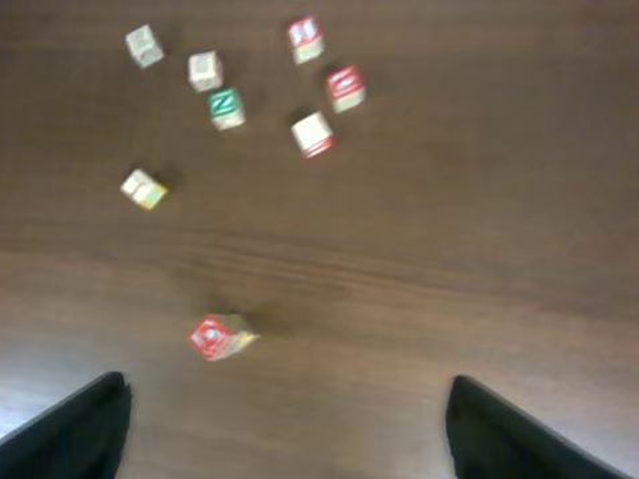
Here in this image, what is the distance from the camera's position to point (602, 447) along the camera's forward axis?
41.6 centimetres

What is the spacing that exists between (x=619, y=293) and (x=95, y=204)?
57.4 cm

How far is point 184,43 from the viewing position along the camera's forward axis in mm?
533

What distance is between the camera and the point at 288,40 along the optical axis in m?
0.52

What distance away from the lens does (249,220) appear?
0.48 metres

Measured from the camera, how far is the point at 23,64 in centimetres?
55.2

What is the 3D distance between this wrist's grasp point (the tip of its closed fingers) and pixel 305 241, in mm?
381

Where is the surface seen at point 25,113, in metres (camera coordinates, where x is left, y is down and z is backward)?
(0.389, -0.167, -0.538)

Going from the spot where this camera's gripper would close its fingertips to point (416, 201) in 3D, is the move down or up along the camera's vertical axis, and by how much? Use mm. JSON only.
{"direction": "up", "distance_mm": 75}

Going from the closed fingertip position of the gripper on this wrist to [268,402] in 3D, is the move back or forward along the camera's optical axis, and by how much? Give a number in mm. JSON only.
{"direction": "forward", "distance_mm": 353}

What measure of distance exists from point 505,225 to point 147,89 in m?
0.45

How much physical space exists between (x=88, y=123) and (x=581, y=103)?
0.57 m

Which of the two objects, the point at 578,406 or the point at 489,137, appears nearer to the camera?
the point at 578,406

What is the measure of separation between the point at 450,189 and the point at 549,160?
0.341 feet

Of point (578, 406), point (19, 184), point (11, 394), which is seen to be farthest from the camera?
point (19, 184)

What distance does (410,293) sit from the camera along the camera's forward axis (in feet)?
1.49

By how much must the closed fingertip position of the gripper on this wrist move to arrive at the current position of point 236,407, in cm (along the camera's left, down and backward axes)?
(8.0, 14.3, -35.5)

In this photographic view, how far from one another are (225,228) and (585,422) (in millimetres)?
404

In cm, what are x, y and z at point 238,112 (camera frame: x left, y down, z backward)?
(9.3, -14.5, -48.6)

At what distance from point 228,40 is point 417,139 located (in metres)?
0.26

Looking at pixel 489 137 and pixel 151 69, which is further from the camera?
pixel 151 69

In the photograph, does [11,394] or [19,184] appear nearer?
[11,394]

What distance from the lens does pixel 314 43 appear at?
1.594 feet

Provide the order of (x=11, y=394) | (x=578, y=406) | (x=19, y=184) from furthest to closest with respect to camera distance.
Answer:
(x=19, y=184), (x=11, y=394), (x=578, y=406)

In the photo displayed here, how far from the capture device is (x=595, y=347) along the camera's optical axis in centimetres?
43.1

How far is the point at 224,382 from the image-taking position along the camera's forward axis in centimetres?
45.5

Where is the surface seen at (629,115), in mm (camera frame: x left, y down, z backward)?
(-318, -128, -468)
